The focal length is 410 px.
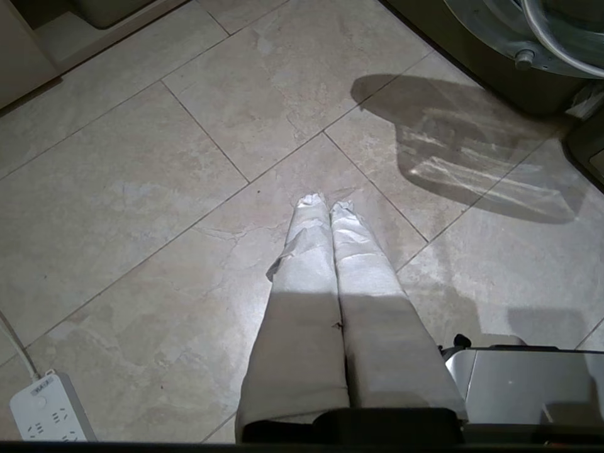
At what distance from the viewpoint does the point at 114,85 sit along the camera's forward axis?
977mm

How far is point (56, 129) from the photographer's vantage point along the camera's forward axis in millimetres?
935

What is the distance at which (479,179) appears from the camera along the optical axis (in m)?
0.934

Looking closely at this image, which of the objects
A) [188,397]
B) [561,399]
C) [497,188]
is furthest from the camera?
[497,188]

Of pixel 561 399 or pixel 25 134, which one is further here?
pixel 25 134

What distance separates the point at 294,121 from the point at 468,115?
16.44 inches

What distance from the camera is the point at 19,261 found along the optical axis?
840 mm

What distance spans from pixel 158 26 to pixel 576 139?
104.0 cm

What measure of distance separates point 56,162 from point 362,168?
69.8cm

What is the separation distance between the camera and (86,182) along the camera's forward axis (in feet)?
2.948

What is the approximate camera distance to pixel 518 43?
574 mm

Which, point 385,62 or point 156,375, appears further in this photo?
point 385,62

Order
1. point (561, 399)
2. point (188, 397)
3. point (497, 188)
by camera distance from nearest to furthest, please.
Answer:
point (561, 399), point (188, 397), point (497, 188)

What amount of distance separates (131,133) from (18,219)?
1.012 feet

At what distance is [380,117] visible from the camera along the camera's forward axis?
0.974 meters

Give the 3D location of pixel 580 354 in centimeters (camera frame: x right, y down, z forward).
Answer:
(39.1, 18.0, 57.5)

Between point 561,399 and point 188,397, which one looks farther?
point 188,397

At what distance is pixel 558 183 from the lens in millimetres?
939

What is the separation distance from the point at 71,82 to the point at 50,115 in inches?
3.86

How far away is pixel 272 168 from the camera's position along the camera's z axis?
0.925 metres

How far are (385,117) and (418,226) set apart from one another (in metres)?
0.274

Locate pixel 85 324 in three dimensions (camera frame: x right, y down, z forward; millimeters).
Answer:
(-443, 201, 809)

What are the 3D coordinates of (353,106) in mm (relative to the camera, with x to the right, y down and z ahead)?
(122, -288, 981)
